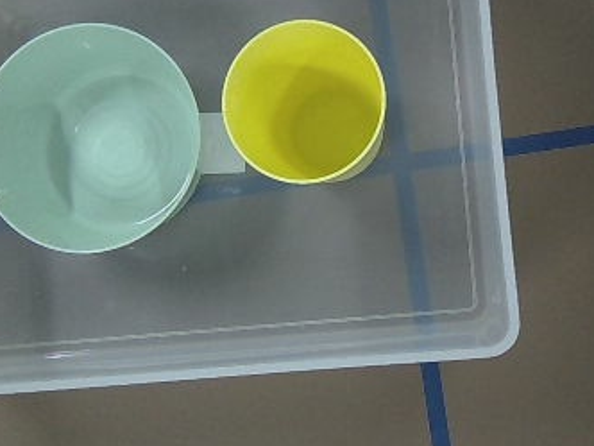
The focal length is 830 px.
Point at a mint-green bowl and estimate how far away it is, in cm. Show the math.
Location: (86, 129)
Edge pixels: (86, 24), (86, 251)
Size in pixels = 251 - 24 = 227 px
True size ≈ 12.1 cm
Distance = focal length · true size / size in pixels = 830 · 12.1 / 227 = 44.2 cm
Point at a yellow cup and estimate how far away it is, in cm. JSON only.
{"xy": [305, 90], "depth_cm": 46.0}
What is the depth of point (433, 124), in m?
0.466
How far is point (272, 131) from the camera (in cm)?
44.5
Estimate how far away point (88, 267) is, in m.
0.472
